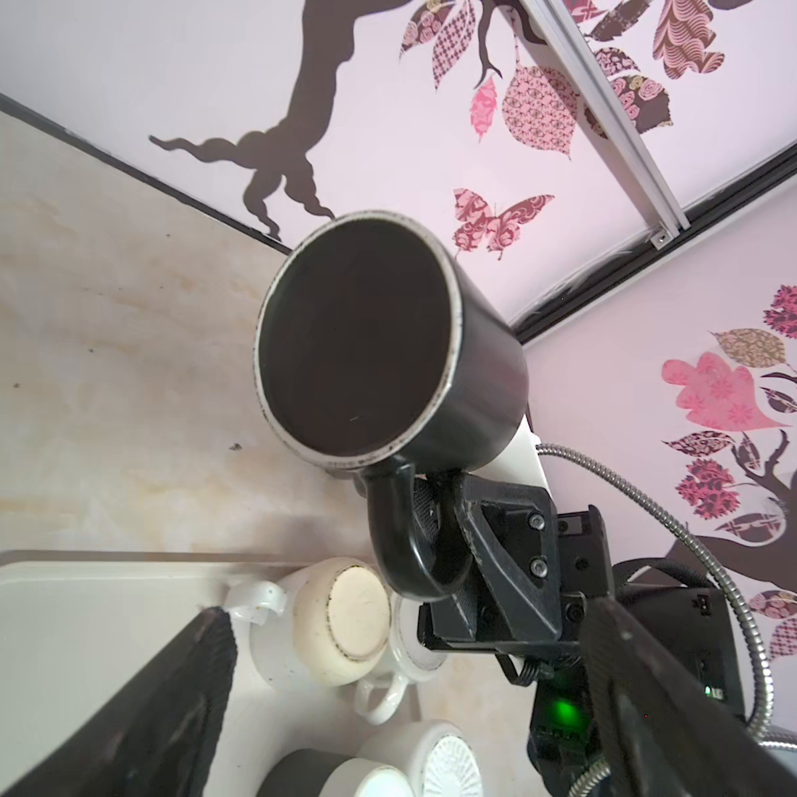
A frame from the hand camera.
Compute the real length of the white mug at pixel (321, 616).
Answer: 4.7 inches.
Estimate depth: the white mug at pixel (321, 616).
Answer: 13.2 inches.
I'm wondering how far the black mug at pixel (388, 355) is from the white mug at pixel (321, 616).
Answer: 10.6 inches.
